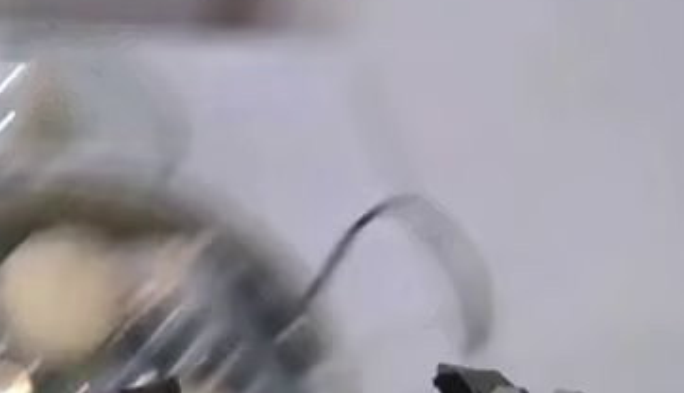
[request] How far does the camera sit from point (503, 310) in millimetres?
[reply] 603 mm
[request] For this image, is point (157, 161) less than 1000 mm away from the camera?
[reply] yep
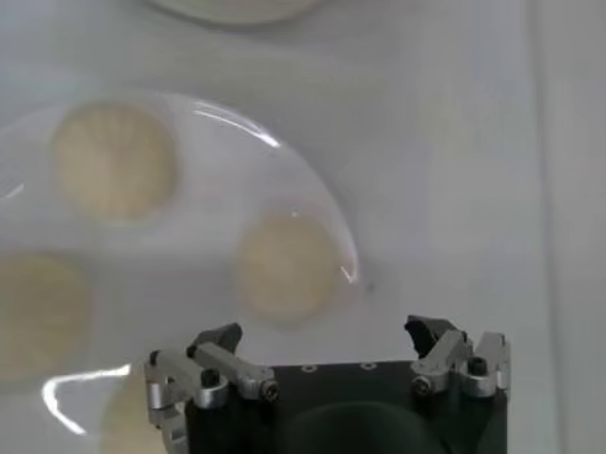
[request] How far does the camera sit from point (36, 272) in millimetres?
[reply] 278 mm
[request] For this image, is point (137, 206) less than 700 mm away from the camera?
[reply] yep
